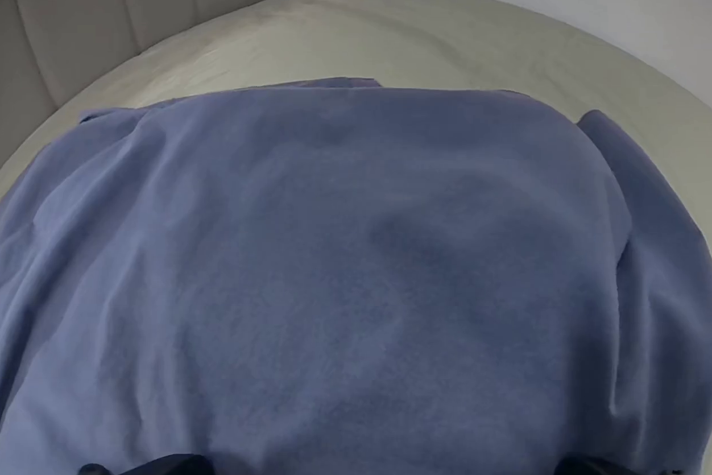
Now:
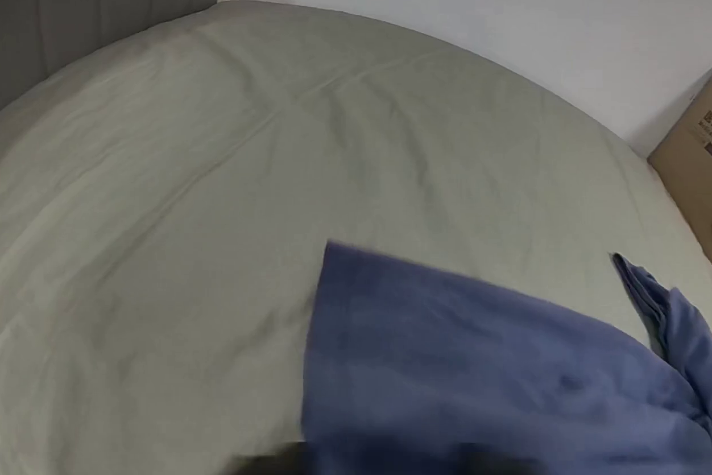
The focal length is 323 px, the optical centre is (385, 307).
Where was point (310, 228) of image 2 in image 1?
hidden
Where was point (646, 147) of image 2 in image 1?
out of view
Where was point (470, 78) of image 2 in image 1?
[620, 66]
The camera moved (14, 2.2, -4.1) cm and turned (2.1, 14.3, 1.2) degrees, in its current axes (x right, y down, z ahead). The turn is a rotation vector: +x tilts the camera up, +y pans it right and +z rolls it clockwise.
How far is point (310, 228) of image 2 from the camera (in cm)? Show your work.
Same point in image 1: hidden, so can't triangulate
Depth ≈ 20.7 cm
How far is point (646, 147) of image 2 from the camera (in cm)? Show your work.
Same point in image 1: out of view, so can't triangulate
Depth ≈ 79.0 cm
